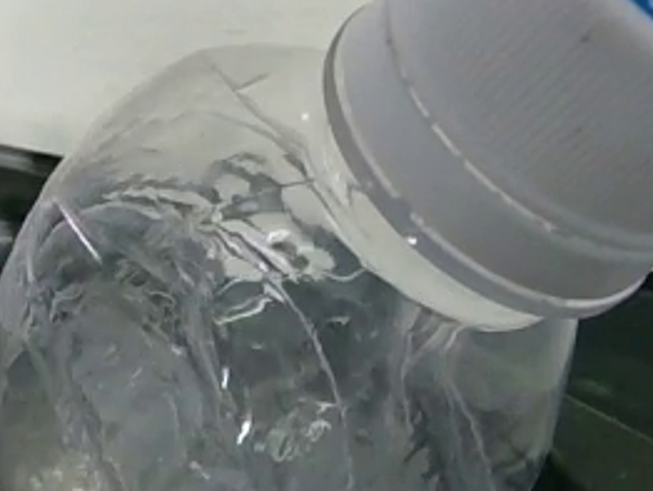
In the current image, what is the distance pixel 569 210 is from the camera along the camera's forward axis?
0.255 feet

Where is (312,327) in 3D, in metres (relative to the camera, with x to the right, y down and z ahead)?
(-0.002, 0.008, 0.095)

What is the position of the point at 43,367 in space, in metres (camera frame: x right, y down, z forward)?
(-0.032, 0.014, 0.109)

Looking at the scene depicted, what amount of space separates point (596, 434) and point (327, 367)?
25 mm

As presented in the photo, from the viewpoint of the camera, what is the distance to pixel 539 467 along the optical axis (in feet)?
0.29

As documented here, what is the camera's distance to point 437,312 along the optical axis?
9.1 cm

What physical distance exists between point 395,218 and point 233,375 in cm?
2.5

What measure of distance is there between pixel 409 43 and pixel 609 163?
18mm

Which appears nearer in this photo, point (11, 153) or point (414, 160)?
point (414, 160)

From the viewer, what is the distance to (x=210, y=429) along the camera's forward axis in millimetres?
98

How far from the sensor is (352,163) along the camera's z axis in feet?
0.28

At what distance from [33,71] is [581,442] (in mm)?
432

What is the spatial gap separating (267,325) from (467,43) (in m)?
0.04

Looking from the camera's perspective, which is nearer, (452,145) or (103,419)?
(452,145)

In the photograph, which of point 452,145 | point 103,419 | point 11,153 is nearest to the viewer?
point 452,145

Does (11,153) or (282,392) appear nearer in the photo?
(282,392)

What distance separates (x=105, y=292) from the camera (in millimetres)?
105

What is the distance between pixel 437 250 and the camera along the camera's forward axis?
83 millimetres

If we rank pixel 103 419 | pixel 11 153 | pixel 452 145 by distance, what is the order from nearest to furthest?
pixel 452 145 → pixel 103 419 → pixel 11 153

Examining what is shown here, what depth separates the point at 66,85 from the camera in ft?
1.53

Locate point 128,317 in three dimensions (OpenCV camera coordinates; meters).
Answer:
(-0.021, 0.008, 0.103)

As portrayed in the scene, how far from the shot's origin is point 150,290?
10.3 cm
